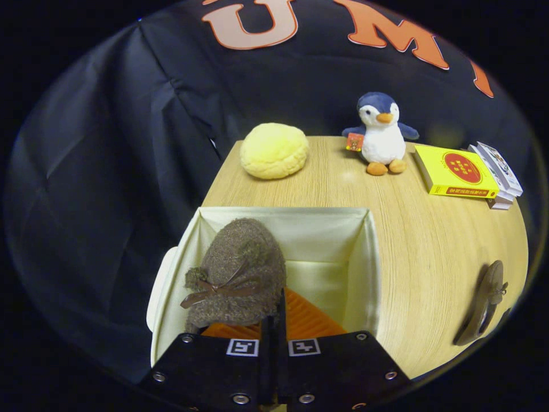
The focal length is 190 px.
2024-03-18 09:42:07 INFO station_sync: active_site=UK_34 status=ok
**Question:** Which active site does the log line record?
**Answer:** UK_34

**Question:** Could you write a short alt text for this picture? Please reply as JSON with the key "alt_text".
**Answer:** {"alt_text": "Wrist-camera view of a gripper holding a brown slipper over a pale fabric bin, with a plush penguin and other items on a wooden table."}

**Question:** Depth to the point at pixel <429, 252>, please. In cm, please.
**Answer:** 26.4 centimeters.

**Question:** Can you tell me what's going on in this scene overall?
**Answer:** A black gripper is at a pale fabric bin on a light wooden table, with a brown fuzzy slipper with a bow at its jaws. Around the bin are a round yellow plush item, a toy penguin, a yellow box or book next to other stacked items, and another brown shoe. Dark cloth with large orange-edged letters hangs behind the table.

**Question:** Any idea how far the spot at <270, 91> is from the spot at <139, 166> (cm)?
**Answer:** 60.2 centimeters.

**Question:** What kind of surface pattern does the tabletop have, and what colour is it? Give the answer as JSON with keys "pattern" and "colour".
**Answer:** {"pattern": "wood grain", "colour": "light tan"}

